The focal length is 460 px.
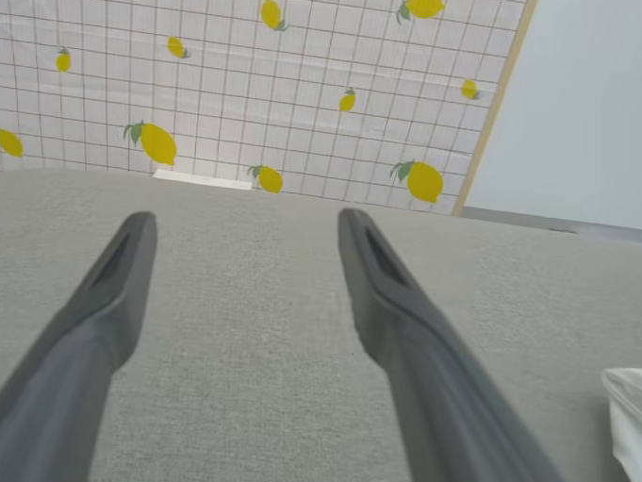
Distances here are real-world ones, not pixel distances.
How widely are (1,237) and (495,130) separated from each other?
3.780 ft

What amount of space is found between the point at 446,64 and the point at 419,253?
24.87 inches

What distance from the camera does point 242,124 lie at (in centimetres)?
96.3

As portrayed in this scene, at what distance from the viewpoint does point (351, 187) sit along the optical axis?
1063 millimetres

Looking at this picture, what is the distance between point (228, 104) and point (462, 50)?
47.4 cm

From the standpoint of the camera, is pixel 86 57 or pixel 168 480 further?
pixel 86 57

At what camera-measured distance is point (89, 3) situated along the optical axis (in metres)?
0.796

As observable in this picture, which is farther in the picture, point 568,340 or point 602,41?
point 602,41

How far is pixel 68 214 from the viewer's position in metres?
0.398

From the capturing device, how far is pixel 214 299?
33.3cm

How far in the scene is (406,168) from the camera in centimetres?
105.2

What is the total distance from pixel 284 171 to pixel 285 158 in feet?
0.096

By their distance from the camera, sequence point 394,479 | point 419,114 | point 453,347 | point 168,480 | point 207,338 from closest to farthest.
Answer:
point 453,347 < point 168,480 < point 394,479 < point 207,338 < point 419,114

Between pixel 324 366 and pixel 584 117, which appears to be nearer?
pixel 324 366

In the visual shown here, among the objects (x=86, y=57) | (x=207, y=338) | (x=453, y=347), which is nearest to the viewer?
(x=453, y=347)

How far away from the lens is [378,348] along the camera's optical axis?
0.346 feet

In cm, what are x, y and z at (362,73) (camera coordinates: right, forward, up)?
(8.3, 93.4, 34.0)

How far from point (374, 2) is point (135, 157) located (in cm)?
59.2

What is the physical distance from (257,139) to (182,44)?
25.2cm

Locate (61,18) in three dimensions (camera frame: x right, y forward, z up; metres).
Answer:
(-0.510, 0.802, 0.443)

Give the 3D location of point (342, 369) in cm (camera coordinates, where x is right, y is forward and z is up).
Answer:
(1.2, 30.5, -7.9)

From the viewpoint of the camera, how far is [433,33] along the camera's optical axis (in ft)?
2.988

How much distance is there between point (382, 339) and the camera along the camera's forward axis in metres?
0.105
